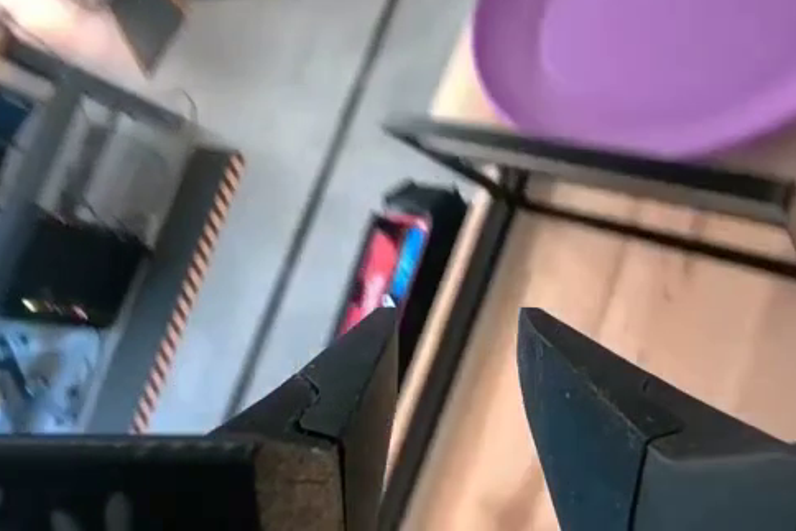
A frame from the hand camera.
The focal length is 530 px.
Required end-effector translation to the purple plate near (666, 45)? You'd move 10.5 centimeters to the right, 5.7 centimeters up and 16.5 centimeters forward.
